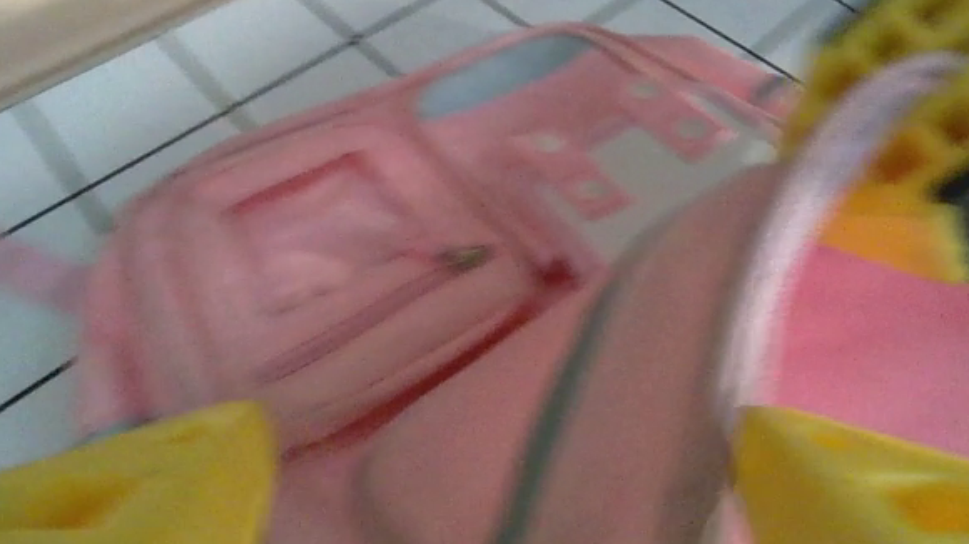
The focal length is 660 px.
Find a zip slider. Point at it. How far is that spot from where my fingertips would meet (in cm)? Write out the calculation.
Where the fingertips would meet: at (499, 437), depth: about 9.4 cm
Zip slider: at (461, 259), depth: about 27.3 cm
Forward = object depth - fingertip depth = 27.3 - 9.4 = 17.9 cm
Right of the fingertips: about -1.3 cm
Down from the fingertips: about -0.9 cm
Total distance = sqrt(forward^2 + right^2 + down^2) = sqrt(17.9^2 + (-1.3)^2 + (-0.9)^2) = 18.0 cm
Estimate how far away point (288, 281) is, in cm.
26.5
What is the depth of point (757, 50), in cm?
46.5
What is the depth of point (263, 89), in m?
0.441
